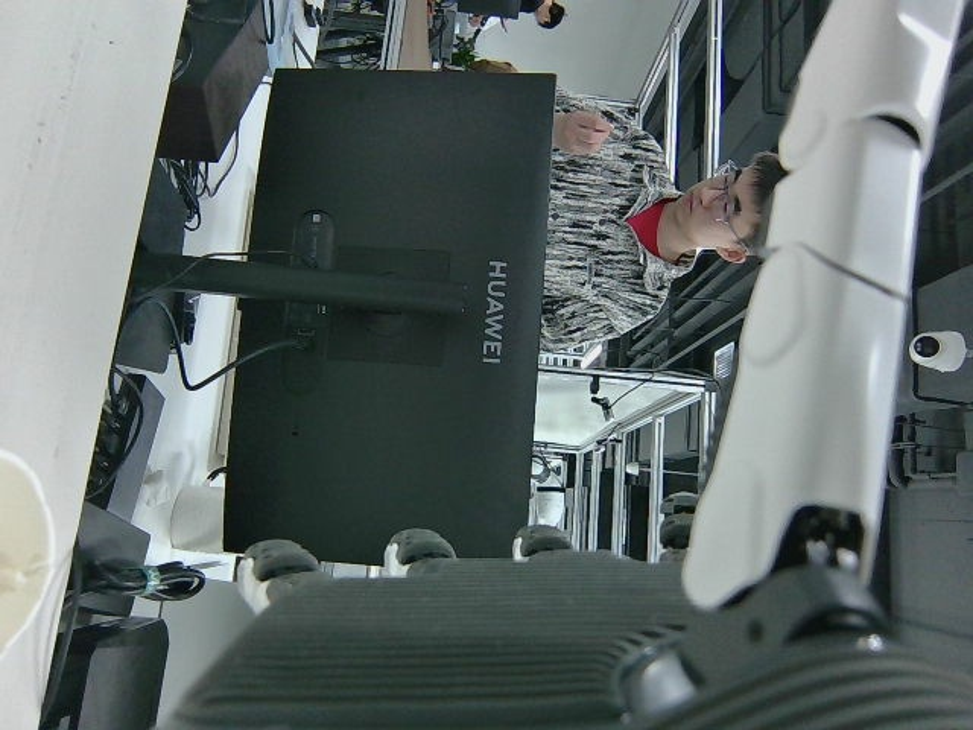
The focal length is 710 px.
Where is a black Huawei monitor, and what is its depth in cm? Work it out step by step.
Pixel: (403, 183)
Endpoints: (241, 305), (539, 325)
Apparent size = √((539 - 241)² + (325 - 305)²) = 299 px
Real size ≈ 31.3 cm
Distance = focal length × real size / apparent size = 710 × 31.3 / 299 = 74.3 cm
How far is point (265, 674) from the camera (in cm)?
8.4
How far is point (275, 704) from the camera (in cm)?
7.9
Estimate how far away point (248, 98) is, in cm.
77.9
